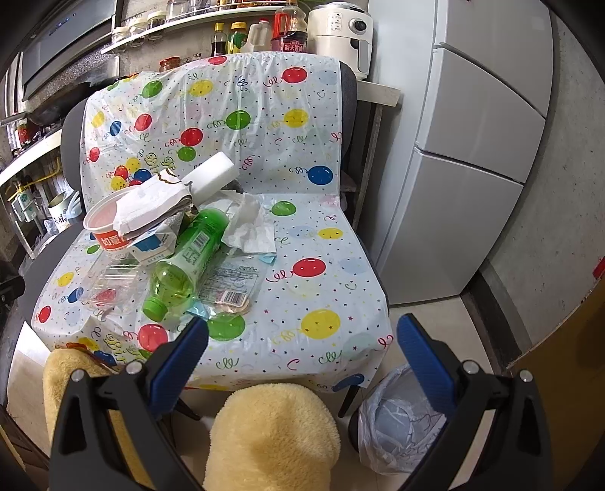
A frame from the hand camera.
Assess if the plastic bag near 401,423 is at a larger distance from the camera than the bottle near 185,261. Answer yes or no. Yes.
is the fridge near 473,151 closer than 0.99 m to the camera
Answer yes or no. Yes.
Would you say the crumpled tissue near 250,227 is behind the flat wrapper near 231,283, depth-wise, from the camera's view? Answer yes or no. Yes.
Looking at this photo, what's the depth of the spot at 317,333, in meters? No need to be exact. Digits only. 0.28
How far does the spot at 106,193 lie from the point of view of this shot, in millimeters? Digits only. 441
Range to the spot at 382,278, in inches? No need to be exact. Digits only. 29
